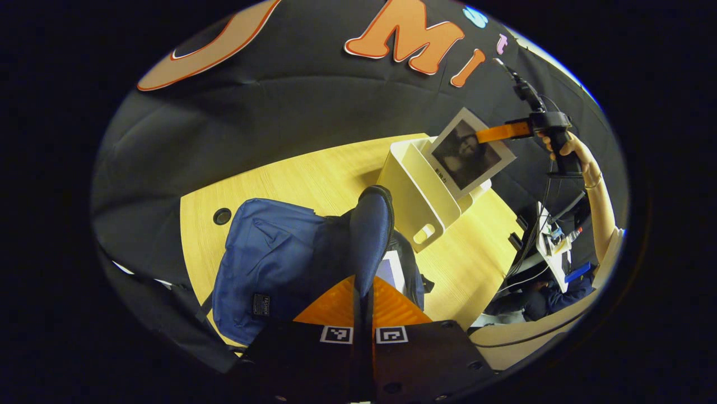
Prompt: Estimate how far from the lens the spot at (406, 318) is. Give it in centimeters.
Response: 7.7 cm or so.

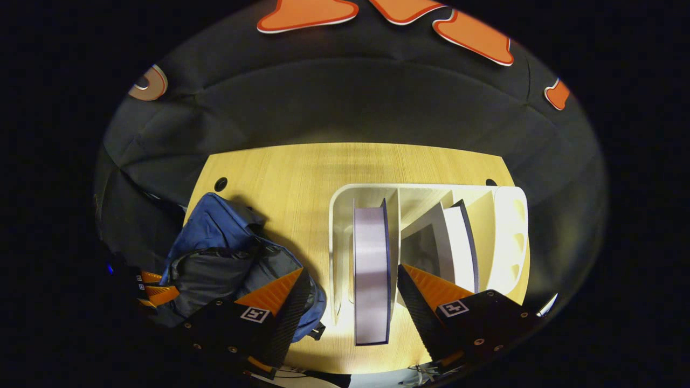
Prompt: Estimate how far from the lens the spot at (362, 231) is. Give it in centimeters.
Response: 16.3 cm or so.

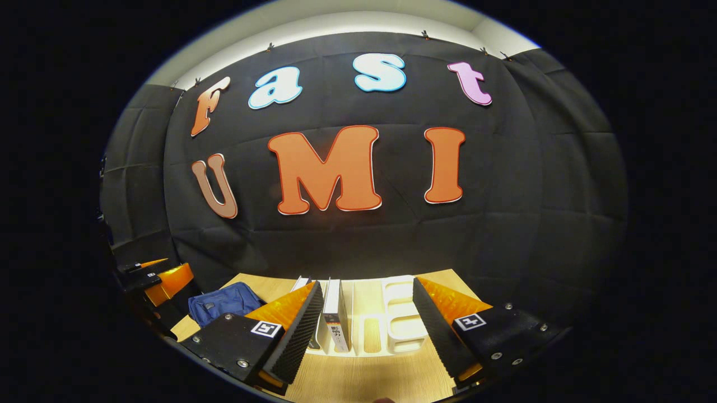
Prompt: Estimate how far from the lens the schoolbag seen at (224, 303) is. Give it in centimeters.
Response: 39.0 cm or so.

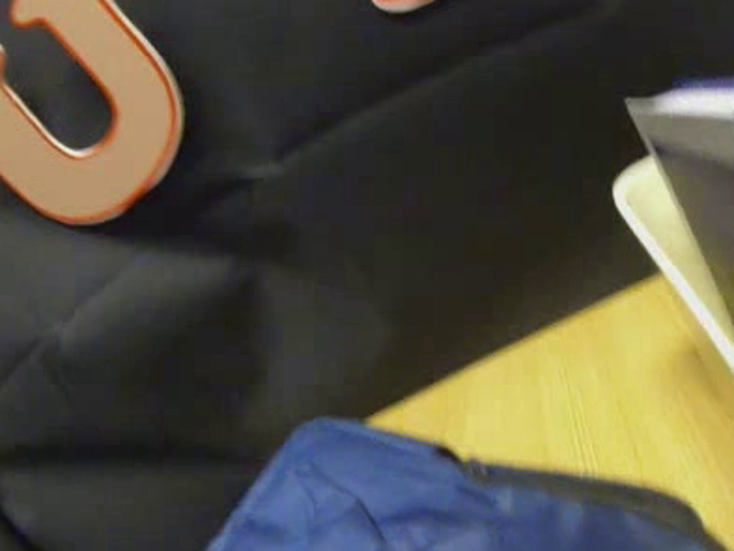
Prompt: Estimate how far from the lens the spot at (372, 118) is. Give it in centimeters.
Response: 54.6 cm or so.

